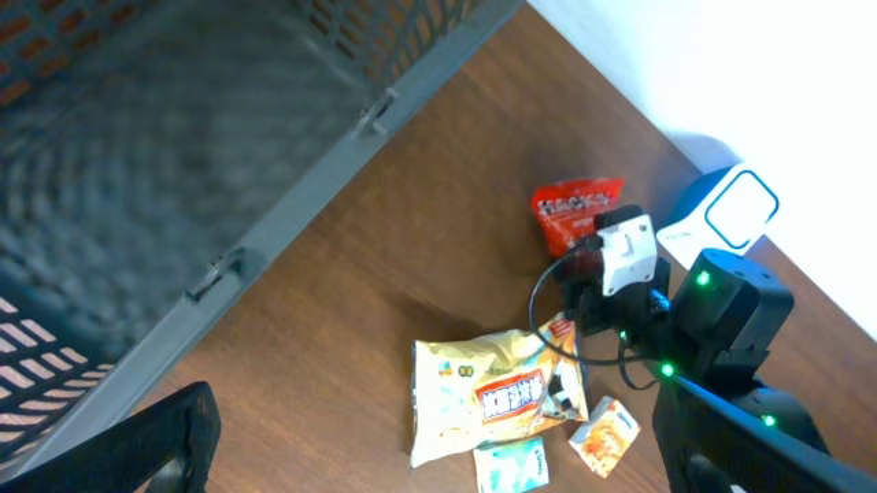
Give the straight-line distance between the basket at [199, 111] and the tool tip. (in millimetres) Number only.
439
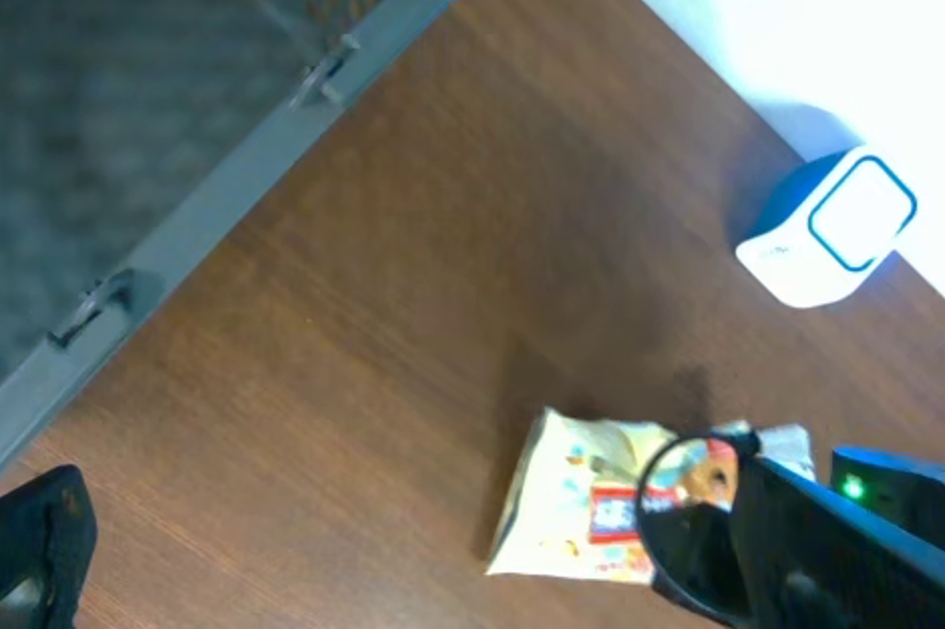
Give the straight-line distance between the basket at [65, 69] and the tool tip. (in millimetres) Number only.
438
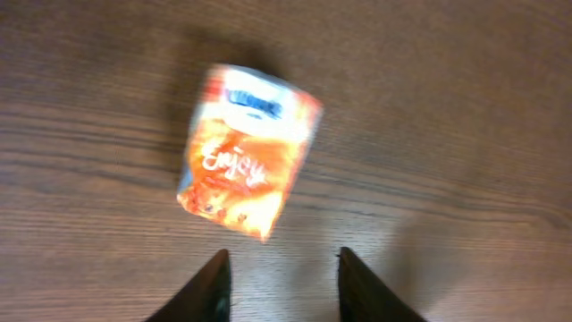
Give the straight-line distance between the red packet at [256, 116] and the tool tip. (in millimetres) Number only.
74
